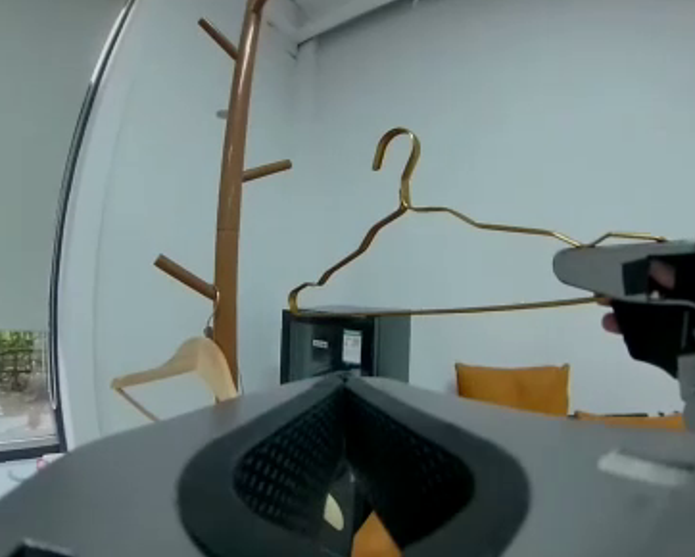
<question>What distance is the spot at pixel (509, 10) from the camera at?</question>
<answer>That's 37.8 in.</answer>
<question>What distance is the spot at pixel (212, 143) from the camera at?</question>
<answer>That's 44.6 in.</answer>
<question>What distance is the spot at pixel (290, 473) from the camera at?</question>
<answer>That's 3.1 in.</answer>
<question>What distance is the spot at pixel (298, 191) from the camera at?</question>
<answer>That's 62.1 in.</answer>
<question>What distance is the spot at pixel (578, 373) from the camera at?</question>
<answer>That's 36.4 in.</answer>
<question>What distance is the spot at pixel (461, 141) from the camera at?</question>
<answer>That's 44.9 in.</answer>
